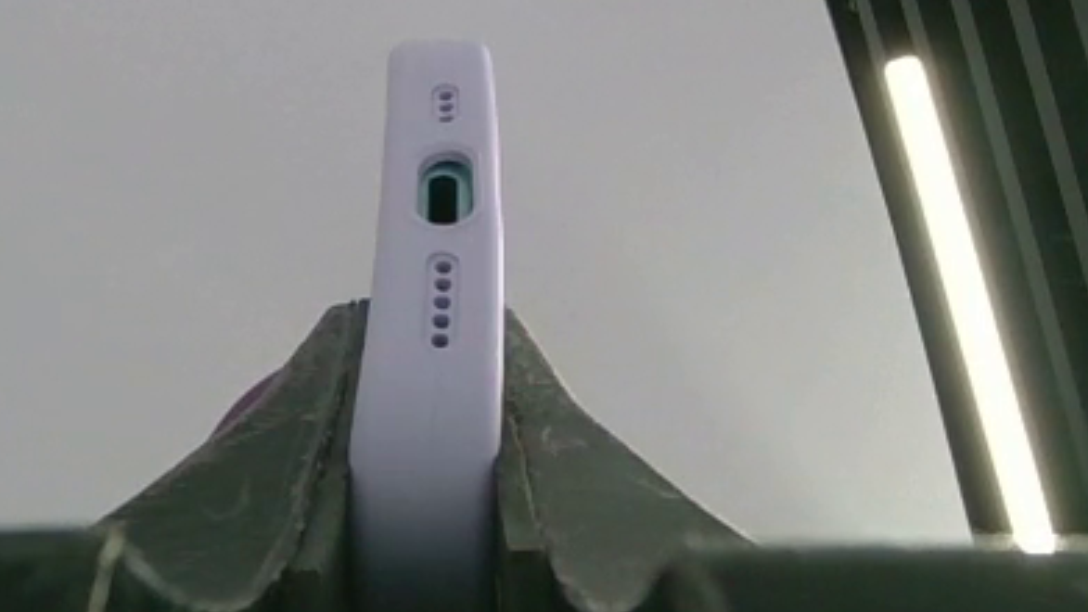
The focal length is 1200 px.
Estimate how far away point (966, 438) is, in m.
2.83
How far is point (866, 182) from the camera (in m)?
0.94
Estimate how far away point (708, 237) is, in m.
0.91
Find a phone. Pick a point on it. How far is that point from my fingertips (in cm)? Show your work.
Where the fingertips would meet: at (427, 328), depth ≈ 14.9 cm
Phone: at (427, 421), depth ≈ 9.7 cm
Ahead = object depth - fingertip depth = 9.7 - 14.9 = -5.2 cm
Right of the fingertips ≈ 0.1 cm
Down from the fingertips ≈ 0.1 cm
Straight-line distance = √(ahead² + right² + down²) = √((-5.2)² + 0.1² + 0.1²) = 5.2 cm
